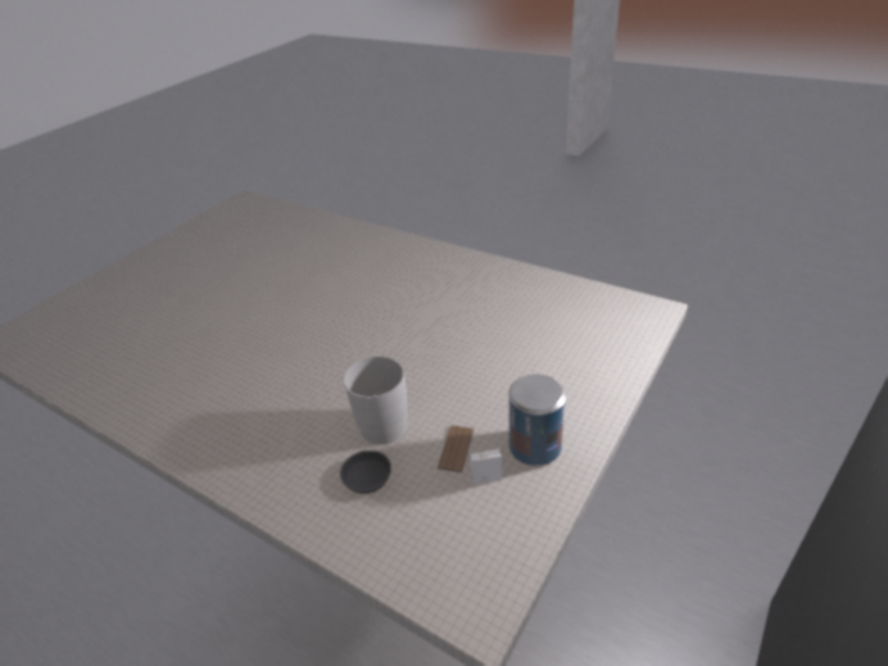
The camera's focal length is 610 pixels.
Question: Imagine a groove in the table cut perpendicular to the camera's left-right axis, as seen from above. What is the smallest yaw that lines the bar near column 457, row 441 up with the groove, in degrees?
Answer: 17

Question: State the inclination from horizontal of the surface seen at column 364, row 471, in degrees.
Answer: 0

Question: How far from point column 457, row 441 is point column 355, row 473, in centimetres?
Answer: 15

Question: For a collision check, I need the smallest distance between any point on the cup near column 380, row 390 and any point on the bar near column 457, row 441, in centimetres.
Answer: 6

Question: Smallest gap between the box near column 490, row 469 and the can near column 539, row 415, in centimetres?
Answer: 3

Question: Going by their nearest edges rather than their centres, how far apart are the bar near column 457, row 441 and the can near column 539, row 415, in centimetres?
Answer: 5

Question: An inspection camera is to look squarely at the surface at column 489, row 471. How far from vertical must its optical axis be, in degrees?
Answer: 90

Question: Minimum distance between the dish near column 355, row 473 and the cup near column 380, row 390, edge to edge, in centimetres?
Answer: 2

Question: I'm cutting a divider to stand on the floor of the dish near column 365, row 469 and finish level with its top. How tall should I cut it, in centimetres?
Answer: 1

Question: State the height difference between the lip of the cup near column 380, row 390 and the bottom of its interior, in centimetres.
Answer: 10

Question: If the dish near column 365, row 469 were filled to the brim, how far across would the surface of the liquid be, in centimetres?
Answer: 6

